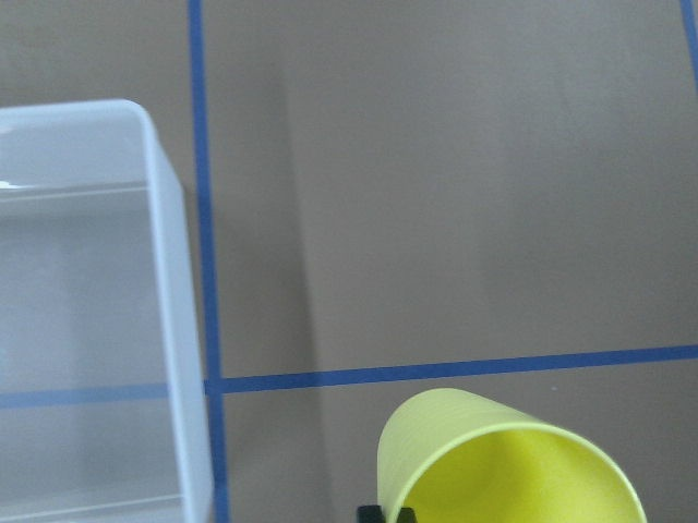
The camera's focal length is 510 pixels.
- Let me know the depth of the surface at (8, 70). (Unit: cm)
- Estimated at 35.7 centimetres.
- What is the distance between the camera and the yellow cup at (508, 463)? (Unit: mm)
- 228 millimetres.
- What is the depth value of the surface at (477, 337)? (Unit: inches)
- 14.4 inches.
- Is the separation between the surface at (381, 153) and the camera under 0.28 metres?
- no
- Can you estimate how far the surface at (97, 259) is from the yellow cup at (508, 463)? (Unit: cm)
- That's roughly 28.6 centimetres.
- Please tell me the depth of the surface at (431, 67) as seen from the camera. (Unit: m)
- Its depth is about 0.389 metres.
